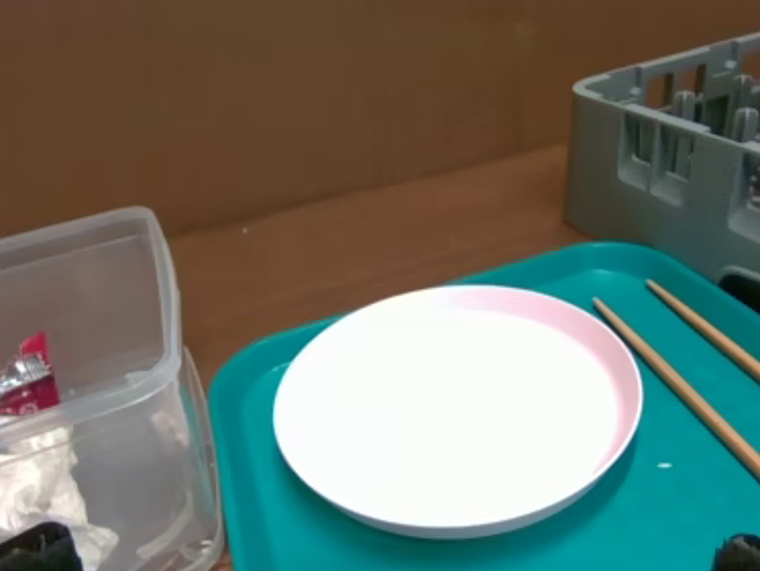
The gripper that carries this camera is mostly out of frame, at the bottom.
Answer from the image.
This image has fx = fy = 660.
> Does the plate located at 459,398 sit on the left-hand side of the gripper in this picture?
nope
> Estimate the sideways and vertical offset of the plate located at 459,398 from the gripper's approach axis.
3.2 centimeters right and 11.6 centimeters down
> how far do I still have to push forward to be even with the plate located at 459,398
about 22.7 centimeters
